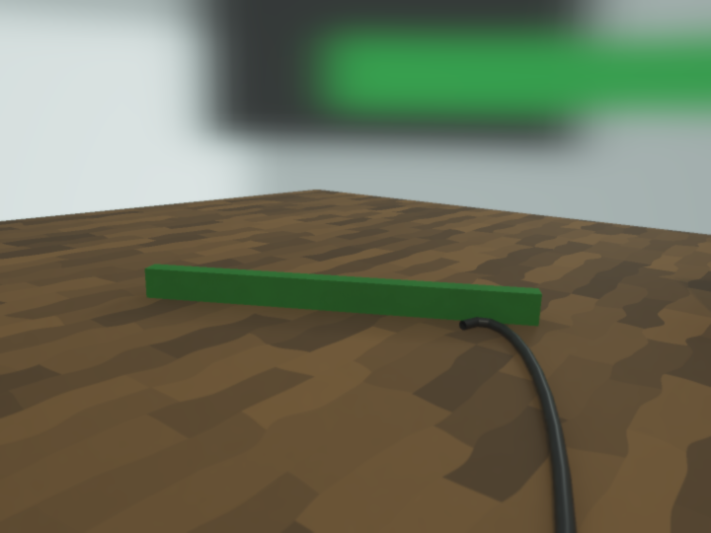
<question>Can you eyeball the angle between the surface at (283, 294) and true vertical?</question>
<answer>~0°</answer>
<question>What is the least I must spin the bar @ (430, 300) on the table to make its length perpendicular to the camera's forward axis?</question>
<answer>~9°</answer>
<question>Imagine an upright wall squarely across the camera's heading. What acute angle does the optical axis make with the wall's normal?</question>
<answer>~14°</answer>
